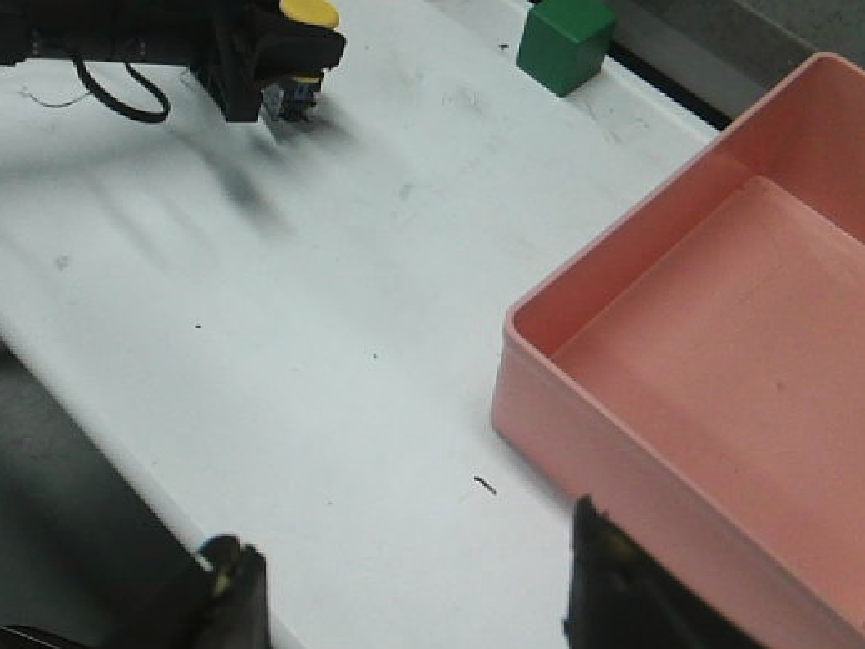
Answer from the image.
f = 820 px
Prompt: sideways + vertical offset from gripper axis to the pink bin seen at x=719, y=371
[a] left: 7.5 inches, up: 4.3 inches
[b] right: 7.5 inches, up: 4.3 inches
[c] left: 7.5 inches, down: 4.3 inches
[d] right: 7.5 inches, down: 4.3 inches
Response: d

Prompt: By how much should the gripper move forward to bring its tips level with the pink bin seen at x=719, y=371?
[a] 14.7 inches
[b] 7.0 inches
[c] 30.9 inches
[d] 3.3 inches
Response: a

